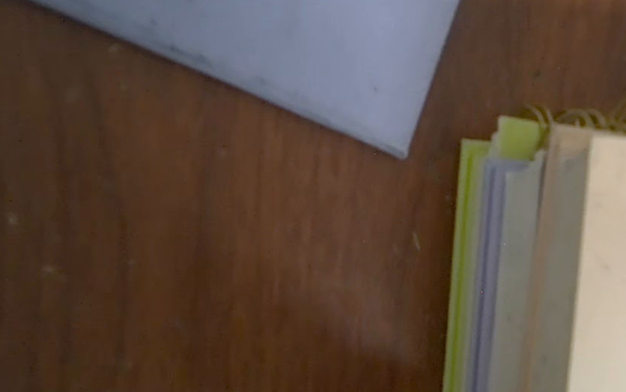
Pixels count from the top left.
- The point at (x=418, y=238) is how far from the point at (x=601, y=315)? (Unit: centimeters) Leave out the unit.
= 3.9
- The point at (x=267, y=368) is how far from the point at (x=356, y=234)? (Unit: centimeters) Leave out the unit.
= 2.8
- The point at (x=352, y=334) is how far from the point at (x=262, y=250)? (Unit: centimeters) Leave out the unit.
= 2.3
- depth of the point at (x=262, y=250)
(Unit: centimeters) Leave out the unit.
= 9.7
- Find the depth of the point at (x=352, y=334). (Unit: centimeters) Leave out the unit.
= 10.1
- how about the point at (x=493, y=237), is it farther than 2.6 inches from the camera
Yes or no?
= Yes.
